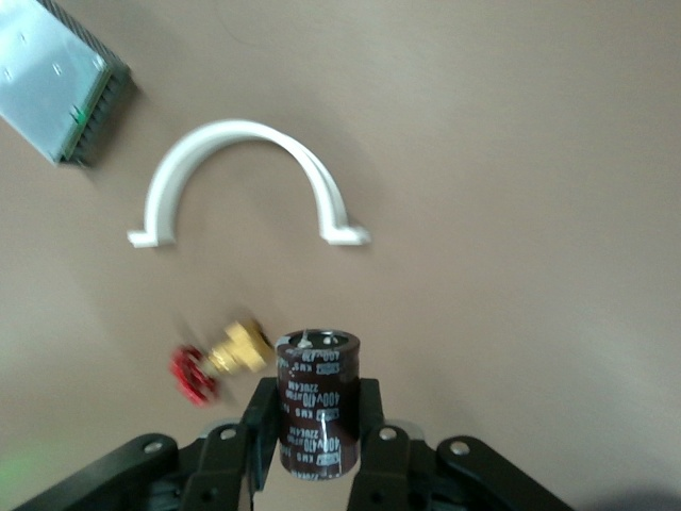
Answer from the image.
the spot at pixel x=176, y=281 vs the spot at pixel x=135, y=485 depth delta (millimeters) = 266
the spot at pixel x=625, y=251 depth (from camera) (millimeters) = 270
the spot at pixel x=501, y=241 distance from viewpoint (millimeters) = 290
